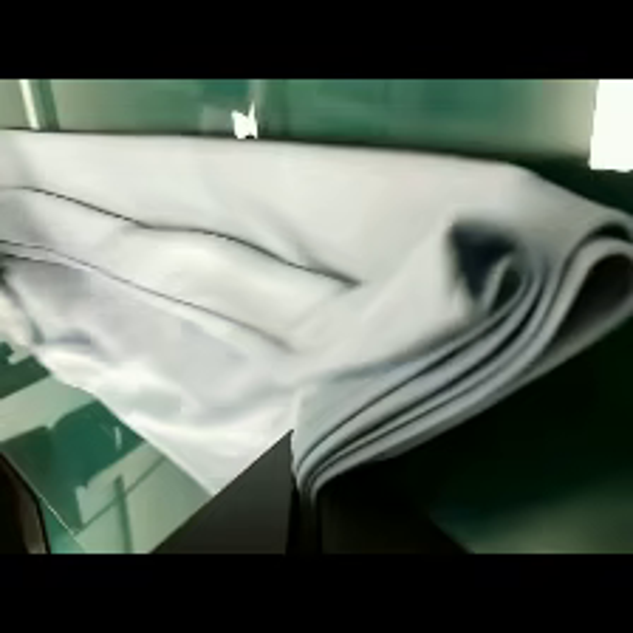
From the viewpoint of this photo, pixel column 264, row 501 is 123 mm away.
